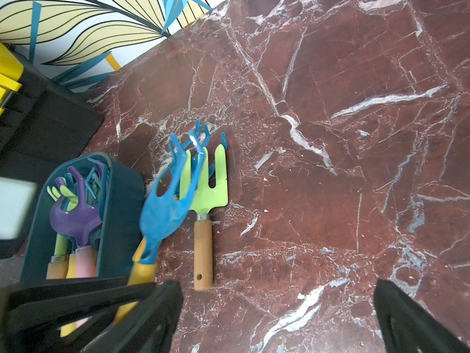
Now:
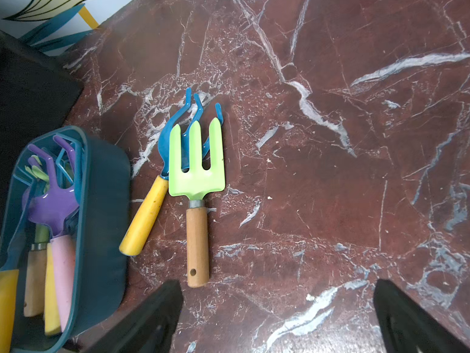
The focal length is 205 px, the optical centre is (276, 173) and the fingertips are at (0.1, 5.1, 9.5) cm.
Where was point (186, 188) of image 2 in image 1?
[194, 204]
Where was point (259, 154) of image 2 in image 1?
[257, 174]
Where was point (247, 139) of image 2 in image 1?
[247, 161]
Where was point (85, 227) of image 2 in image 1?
[106, 238]
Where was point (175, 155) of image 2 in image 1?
[185, 175]
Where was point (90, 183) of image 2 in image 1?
[112, 200]
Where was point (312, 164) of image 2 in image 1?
[301, 181]
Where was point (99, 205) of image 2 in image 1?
[119, 219]
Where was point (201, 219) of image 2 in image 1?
[207, 230]
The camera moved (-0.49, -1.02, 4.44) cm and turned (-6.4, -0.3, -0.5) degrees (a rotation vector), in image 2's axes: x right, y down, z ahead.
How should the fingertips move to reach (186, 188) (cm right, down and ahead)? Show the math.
Same point in image 1: (194, 204)
Lens distortion: small, but non-square pixels can throw off triangulation
Depth: about 25.2 cm
Right of the camera = (x - centre x) * depth / focal length = (186 - 276) * 25.2 / 205 = -11.1 cm
Down from the camera = (y - centre y) * depth / focal length = (188 - 173) * 25.2 / 205 = 1.8 cm
From the fingertips = (right, down, depth) - fingertips = (-11.1, 1.8, 25.2) - (0.1, 5.1, 9.5) = (-11.2, -3.3, 15.7) cm
Between the fingers? no
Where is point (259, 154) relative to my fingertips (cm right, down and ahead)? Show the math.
Same point in image 1: (257, 174)
Lens distortion: small
Without the rotation = (257, 174) rotated by (6.4, 0.3, 0.5) degrees = (258, 151)
Disparity in y = 151 - 154 = -3 px, too small to triangulate
Depth: about 24.4 cm
Right of the camera: about -2.1 cm
Down from the camera: about -2.0 cm
From the fingertips = (right, down, depth) - fingertips = (-2.1, -2.0, 24.4) - (0.1, 5.1, 9.5) = (-2.2, -7.1, 14.9) cm
Between the fingers? no
